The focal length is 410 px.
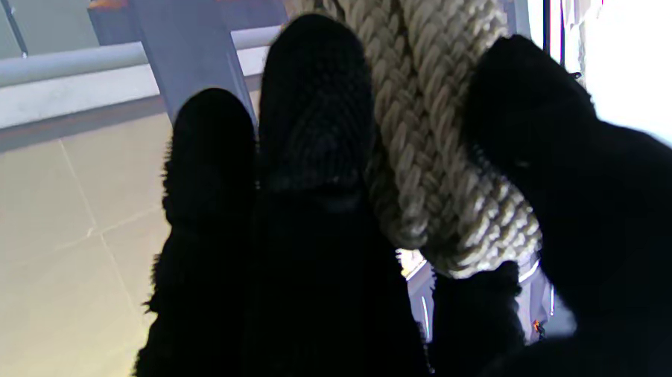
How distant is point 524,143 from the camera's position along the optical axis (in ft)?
0.239

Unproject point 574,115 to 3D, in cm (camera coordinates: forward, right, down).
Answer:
(6.9, 4.3, -1.3)

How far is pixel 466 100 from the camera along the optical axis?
9.3 cm

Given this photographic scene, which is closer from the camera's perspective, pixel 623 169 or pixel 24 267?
pixel 623 169

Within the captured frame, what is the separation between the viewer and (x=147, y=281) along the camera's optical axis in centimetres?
36.7

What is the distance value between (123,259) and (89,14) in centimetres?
19.8

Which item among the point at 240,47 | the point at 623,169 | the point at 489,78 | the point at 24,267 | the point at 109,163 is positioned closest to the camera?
the point at 623,169

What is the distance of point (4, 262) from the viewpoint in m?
0.298

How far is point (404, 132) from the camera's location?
9.7 centimetres

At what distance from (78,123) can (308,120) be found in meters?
0.318

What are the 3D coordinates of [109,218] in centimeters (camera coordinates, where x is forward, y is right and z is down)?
(34.2, -18.2, 2.4)

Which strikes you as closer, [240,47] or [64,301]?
[64,301]

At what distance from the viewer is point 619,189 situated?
0.058 metres

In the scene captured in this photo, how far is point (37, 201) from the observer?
1.015 feet

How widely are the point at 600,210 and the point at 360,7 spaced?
7.0 cm

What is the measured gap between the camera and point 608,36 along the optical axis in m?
2.986

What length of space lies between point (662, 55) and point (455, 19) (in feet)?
13.126

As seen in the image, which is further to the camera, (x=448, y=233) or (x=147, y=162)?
(x=147, y=162)

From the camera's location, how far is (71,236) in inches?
12.80

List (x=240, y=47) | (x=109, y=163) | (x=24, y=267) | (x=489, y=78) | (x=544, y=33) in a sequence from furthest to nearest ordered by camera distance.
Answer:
1. (x=544, y=33)
2. (x=240, y=47)
3. (x=109, y=163)
4. (x=24, y=267)
5. (x=489, y=78)

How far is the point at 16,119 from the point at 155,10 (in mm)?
141

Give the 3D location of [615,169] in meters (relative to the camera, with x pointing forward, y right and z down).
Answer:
(0.060, 0.043, -0.003)
